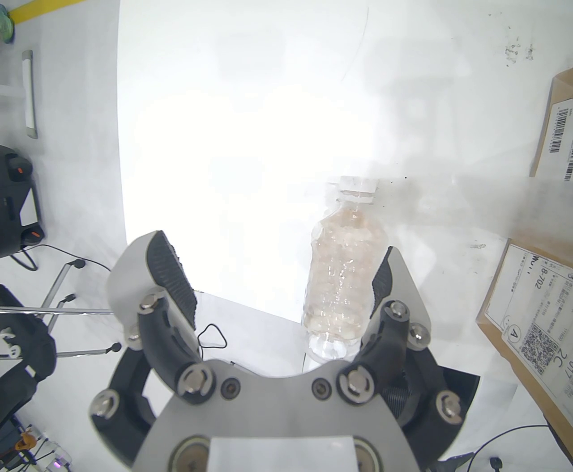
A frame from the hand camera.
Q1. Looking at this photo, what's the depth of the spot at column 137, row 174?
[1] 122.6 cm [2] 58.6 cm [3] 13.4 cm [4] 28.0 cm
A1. [4]

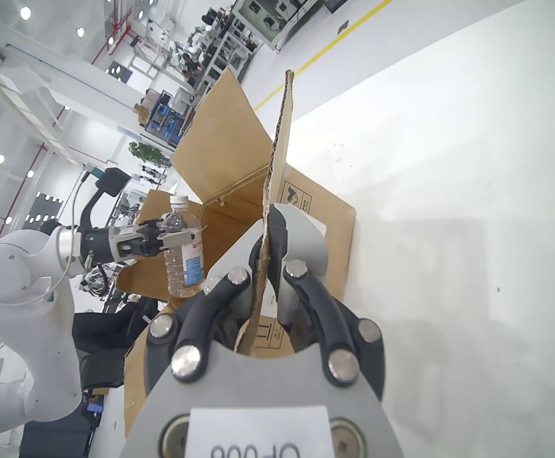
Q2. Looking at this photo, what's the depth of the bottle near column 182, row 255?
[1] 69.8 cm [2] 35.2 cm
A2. [2]

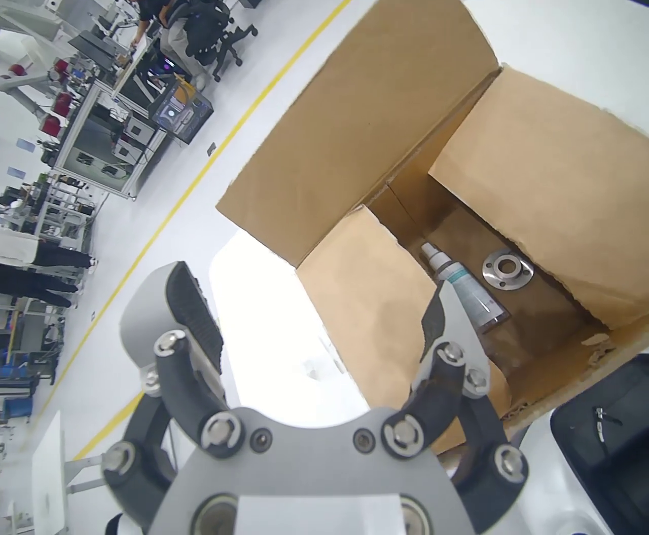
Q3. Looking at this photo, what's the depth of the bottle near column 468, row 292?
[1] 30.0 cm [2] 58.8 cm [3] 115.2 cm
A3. [1]

